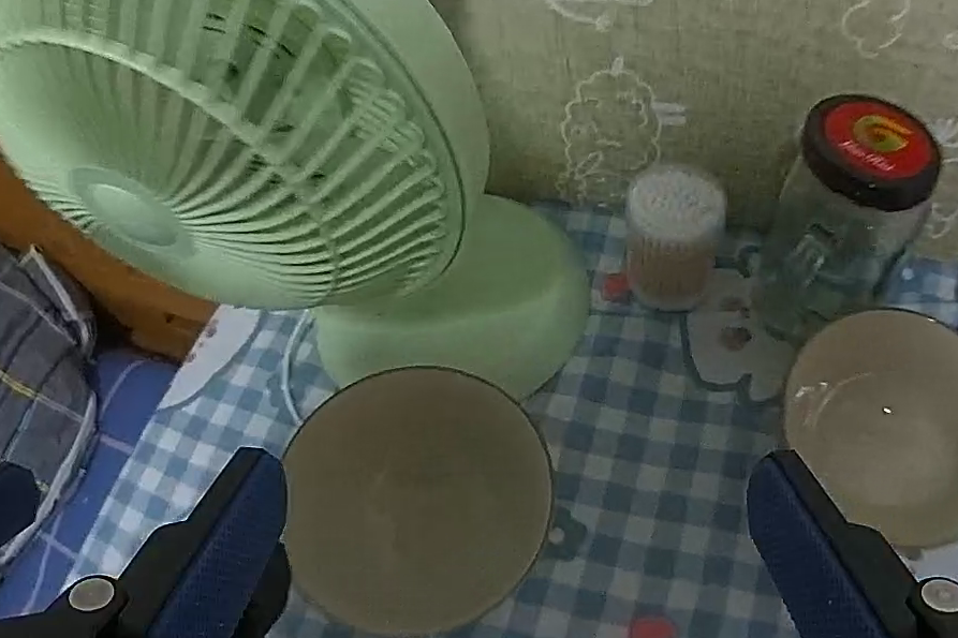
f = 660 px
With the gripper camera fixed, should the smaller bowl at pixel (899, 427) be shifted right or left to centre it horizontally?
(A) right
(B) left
(B)
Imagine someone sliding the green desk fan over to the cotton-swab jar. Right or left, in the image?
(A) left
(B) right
(B)
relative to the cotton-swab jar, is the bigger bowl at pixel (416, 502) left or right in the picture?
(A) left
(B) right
(A)
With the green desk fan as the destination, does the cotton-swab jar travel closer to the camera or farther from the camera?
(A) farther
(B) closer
(B)
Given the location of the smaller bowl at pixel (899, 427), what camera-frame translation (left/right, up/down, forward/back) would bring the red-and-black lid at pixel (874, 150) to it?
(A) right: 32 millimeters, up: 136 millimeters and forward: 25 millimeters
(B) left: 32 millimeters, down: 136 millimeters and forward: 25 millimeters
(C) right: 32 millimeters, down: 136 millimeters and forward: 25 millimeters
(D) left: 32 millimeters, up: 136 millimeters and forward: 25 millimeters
(C)
